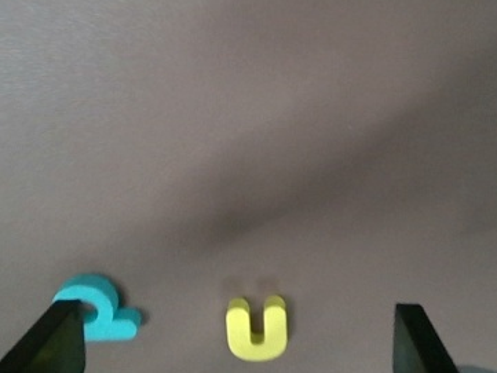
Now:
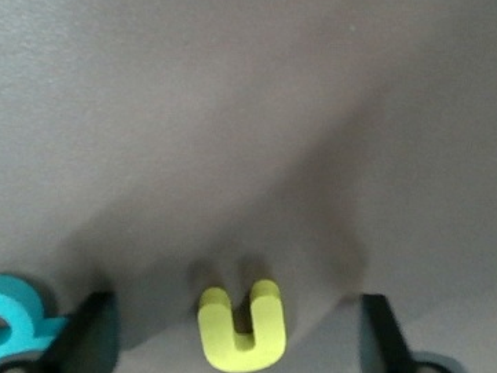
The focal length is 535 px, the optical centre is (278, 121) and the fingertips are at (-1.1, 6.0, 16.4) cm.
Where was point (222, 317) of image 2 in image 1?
[243, 318]
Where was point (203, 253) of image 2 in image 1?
[233, 272]
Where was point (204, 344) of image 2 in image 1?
[228, 338]
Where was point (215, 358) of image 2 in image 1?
[235, 349]
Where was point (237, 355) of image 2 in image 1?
[251, 348]
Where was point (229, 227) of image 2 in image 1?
[253, 255]
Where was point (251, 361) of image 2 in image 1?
[261, 353]
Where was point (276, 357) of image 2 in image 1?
[279, 351]
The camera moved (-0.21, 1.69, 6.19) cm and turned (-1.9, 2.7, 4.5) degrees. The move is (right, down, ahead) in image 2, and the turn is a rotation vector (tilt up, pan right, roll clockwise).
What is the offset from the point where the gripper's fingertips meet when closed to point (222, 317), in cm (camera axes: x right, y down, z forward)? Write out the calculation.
Same point in image 1: (243, 318)
Lens distortion: small
Without the rotation = (243, 318) rotated by (1.9, -2.7, -4.5) degrees = (233, 302)
Disparity in y = 302 − 317 = -15 px
Pixels from centre = 302 − 121 = 181 px
Depth = (focal length × move down − pixels from centre × move ahead) ÷ disparity = (535 × 1.69 − 181 × 6.19) ÷ (-15) = (904.15 − 1120.39) ÷ (-15) = -216.24 ÷ (-15) = 14.4 cm
Right of the camera = (x − centre x) × depth ÷ focal length = (222 − 278) × 14.4 ÷ 535 = -1.5 cm
Down from the camera = (y − centre y) × depth ÷ focal length = (317 − 121) × 14.4 ÷ 535 = 5.3 cm
From the fingertips = (right, down, depth) − fingertips = (-1.5, 5.3, 14.4) − (-1.1, 6.0, 16.4) = (-0.4, -0.7, -2.0) cm
Would the fingertips close on that exact spot? yes
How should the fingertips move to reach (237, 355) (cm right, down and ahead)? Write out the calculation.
Same point in image 1: (251, 348)
Lens distortion: small
Without the rotation = (251, 348) rotated by (1.9, -2.7, -4.5) degrees = (243, 330)
Disparity in y = 330 − 355 = -25 px
Pixels from centre = 330 − 121 = 209 px
Depth = (focal length × move down − pixels from centre × move ahead) ÷ disparity = (535 × 1.69 − 209 × 6.19) ÷ (-25) = (904.15 − 1293.71) ÷ (-25) = -389.56 ÷ (-25) = 15.6 cm
Right of the camera = (x − centre x) × depth ÷ focal length = (237 − 278) × 15.6 ÷ 535 = -1.2 cm
Down from the camera = (y − centre y) × depth ÷ focal length = (355 − 121) × 15.6 ÷ 535 = 6.8 cm
From the fingertips = (right, down, depth) − fingertips = (-1.2, 6.8, 15.6) − (-1.1, 6.0, 16.4) = (-0.1, 0.8, -0.8) cm
Would the fingertips close on that exact spot? yes
